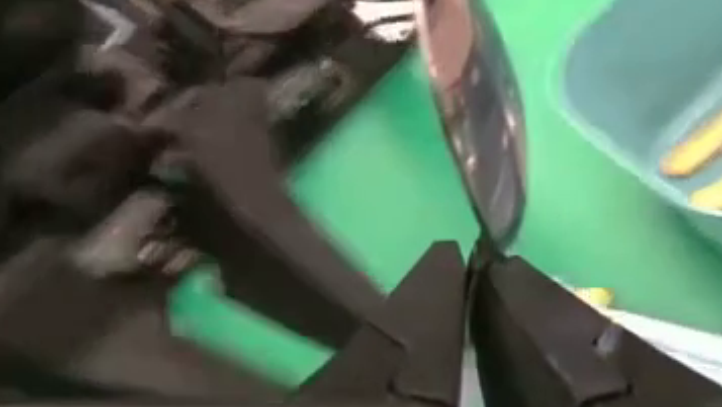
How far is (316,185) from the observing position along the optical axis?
709mm

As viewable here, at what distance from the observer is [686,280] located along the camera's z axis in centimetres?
39.8

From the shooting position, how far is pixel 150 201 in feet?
0.536

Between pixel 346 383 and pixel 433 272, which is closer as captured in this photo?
pixel 346 383

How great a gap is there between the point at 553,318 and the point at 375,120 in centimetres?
63.1

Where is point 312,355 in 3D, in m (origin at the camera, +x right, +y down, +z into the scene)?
(-0.041, 0.131, 0.584)

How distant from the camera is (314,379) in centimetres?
6.4

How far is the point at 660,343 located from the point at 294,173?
45.1 centimetres

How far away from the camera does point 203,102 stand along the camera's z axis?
0.528 feet

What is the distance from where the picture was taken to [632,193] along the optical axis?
45.3 cm

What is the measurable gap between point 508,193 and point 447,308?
0.085 ft

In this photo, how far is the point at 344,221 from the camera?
2.120 ft

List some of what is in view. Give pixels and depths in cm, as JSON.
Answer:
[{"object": "spoon", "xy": [478, 130], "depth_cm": 9.3}]

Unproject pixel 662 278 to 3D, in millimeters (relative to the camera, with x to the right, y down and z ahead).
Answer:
(192, 48, 409)

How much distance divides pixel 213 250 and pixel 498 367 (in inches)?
3.68

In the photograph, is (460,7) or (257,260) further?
(257,260)

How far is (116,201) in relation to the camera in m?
0.159

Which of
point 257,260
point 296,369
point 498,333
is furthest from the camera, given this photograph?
point 296,369
